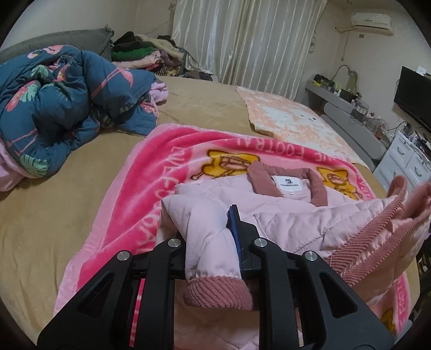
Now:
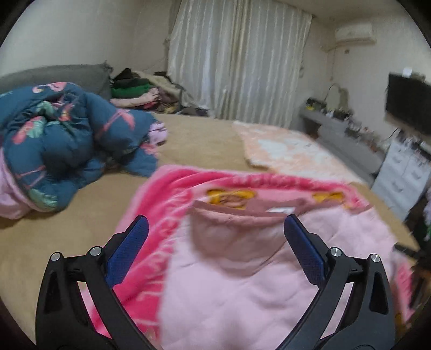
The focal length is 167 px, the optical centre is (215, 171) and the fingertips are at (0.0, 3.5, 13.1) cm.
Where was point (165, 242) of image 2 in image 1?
[159, 204]
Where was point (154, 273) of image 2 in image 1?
[146, 239]
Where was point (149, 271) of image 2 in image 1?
[141, 236]
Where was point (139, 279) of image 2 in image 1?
[130, 245]
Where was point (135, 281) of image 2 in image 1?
[125, 248]
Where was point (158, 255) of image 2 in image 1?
[151, 219]
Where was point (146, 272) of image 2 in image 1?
[137, 237]
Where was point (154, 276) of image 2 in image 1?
[146, 242]
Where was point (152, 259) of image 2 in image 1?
[144, 223]
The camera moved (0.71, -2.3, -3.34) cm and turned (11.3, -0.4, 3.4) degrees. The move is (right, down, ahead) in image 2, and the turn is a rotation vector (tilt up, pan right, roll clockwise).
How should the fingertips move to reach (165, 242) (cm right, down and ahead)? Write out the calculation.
Same point in image 1: (159, 204)
Lens distortion: too large to triangulate
Depth ≈ 33.1 cm
Right of the camera ≈ -11.0 cm
Down from the camera ≈ 15.5 cm
From the fingertips = (right, down, depth) - fingertips = (-11.0, 15.5, 33.1) - (0.0, 3.5, 13.1) = (-11.0, 12.0, 20.0) cm
If I closed now, would that point be between the fingertips? no
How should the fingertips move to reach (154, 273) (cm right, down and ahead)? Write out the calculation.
Same point in image 1: (146, 239)
Lens distortion: too large to triangulate
Depth ≈ 26.5 cm
Right of the camera ≈ -11.9 cm
Down from the camera ≈ 19.8 cm
From the fingertips = (right, down, depth) - fingertips = (-11.9, 19.8, 26.5) - (0.0, 3.5, 13.1) = (-11.9, 16.3, 13.4) cm
If I closed now, would that point be between the fingertips? no
